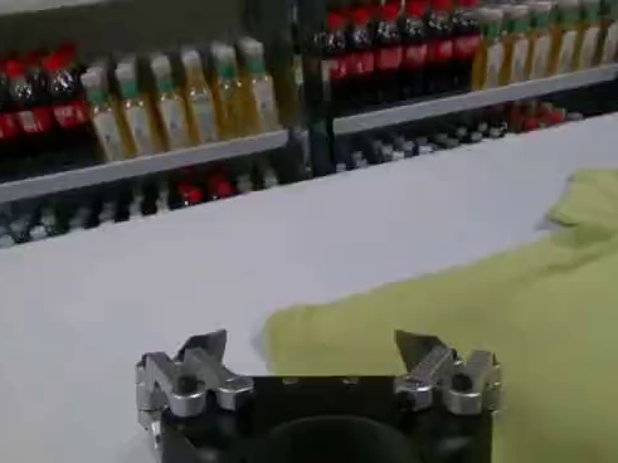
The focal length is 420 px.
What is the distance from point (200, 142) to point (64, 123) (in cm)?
29.8

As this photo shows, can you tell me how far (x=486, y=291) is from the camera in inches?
12.70

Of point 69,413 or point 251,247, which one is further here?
point 251,247

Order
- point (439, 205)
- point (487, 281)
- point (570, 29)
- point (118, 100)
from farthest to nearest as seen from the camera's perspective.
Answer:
point (570, 29)
point (118, 100)
point (439, 205)
point (487, 281)

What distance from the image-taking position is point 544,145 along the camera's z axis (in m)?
0.577

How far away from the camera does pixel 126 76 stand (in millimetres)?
899

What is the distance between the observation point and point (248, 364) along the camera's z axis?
275mm

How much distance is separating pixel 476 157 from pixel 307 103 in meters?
0.469

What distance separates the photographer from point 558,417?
22.3 centimetres

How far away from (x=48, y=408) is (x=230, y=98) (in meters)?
0.848

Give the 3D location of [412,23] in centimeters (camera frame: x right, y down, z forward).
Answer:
(25.5, -51.7, 104.7)

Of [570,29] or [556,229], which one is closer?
[556,229]

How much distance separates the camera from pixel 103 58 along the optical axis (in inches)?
39.67

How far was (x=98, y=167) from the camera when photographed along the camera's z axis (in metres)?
0.919

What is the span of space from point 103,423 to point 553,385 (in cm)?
26.3

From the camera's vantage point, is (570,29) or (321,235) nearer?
(321,235)

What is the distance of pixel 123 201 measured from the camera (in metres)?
1.133

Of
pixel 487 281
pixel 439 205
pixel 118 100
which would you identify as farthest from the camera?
pixel 118 100

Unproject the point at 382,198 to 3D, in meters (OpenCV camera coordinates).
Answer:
(0.082, -0.038, 0.479)

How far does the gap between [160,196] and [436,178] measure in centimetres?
82.0

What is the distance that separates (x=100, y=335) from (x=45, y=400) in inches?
2.41

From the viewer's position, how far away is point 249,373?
10.53 inches

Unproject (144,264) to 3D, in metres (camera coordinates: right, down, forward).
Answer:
(-0.161, 0.033, 0.396)
